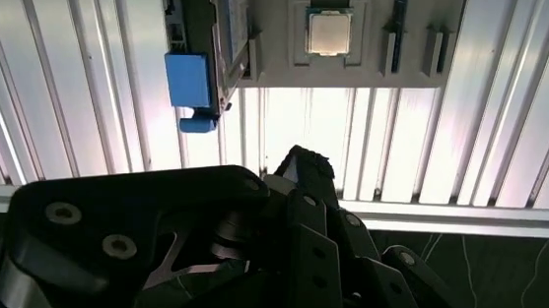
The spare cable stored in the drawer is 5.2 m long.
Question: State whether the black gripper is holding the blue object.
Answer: Not holding it

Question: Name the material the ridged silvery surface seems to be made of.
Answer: Metal, likely aluminium

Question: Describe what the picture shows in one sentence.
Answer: A black robotic gripper reaches over a ridged silvery surface, with a grey fixture holding a small square chip-like part and a blue object beside it.

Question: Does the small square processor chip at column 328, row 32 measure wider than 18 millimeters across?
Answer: yep

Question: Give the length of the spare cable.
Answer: 5.2 m

